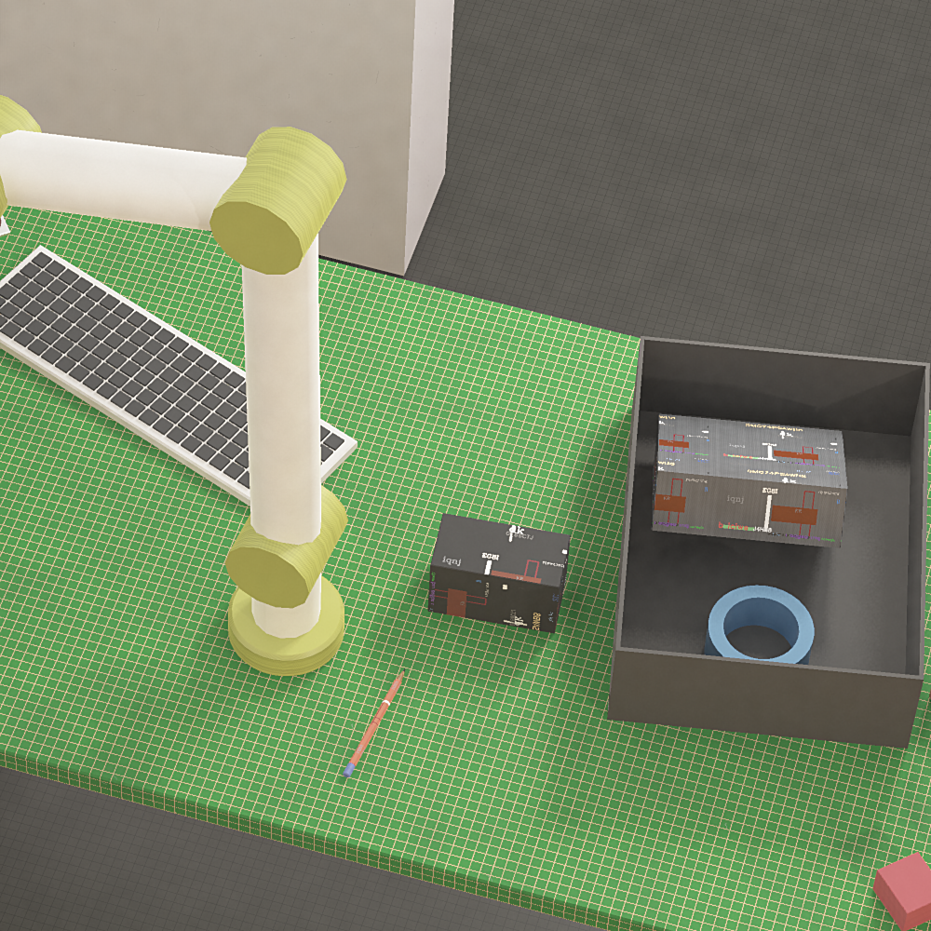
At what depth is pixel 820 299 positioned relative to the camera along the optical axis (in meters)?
5.401

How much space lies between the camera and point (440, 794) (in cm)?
382.0

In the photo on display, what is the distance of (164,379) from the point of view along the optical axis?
4.106 meters

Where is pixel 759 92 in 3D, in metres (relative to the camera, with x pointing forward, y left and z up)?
(5.638, -0.425, 0.539)

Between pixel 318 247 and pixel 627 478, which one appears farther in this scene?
pixel 318 247

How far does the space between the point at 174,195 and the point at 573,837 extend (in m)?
0.796

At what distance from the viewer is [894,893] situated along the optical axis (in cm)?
373.0

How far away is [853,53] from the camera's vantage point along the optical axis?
569.4 centimetres

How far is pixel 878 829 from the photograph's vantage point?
12.518 feet

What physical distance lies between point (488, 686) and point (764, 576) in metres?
0.318

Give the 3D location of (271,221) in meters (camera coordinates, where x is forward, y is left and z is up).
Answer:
(3.373, 0.168, 0.211)

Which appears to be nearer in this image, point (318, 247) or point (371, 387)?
point (371, 387)

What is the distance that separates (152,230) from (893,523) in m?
0.873

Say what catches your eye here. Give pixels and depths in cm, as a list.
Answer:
- keyboard (137, 370): 411.2 cm

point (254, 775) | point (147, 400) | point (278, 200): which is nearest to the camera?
point (278, 200)

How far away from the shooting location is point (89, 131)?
210.51 inches

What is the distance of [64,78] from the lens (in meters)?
5.277

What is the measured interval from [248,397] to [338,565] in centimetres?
40.4
